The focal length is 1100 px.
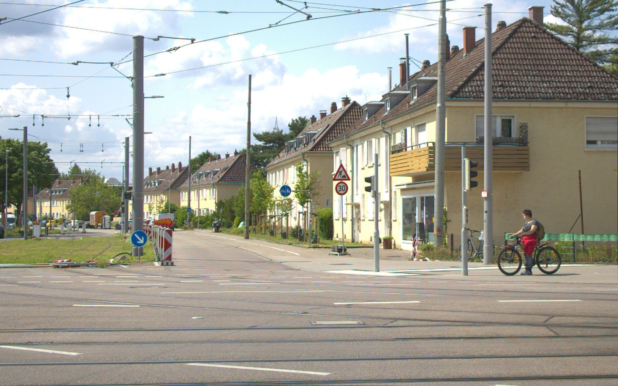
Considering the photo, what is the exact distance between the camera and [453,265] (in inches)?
1405

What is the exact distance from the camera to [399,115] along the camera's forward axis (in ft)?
189

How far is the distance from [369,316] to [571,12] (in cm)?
6231

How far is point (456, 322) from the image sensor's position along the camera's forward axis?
14502mm

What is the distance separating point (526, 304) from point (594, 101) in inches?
1169

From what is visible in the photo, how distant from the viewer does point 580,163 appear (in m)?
45.7

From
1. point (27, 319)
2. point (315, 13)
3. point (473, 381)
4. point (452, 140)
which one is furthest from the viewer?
point (452, 140)

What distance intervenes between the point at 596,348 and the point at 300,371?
3536 mm

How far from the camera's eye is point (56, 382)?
31.2 ft

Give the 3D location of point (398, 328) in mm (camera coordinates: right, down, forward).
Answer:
(1138, 1729, 13754)

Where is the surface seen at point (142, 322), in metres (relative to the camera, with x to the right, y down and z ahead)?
(-2.16, 1.74, 14.50)

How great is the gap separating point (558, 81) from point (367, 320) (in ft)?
110

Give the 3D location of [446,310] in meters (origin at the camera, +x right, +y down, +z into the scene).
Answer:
(2.07, 1.79, 16.34)

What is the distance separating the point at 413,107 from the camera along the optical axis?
55.1 metres

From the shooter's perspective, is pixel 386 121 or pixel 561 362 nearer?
pixel 561 362

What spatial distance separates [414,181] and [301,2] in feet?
101

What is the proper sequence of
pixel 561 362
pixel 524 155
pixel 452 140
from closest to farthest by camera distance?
pixel 561 362, pixel 452 140, pixel 524 155

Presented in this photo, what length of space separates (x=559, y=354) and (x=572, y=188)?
35.4 meters

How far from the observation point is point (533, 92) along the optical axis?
45575 millimetres

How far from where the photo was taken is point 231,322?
14.7m

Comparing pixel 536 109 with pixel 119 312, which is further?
pixel 536 109

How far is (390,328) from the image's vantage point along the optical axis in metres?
13.9
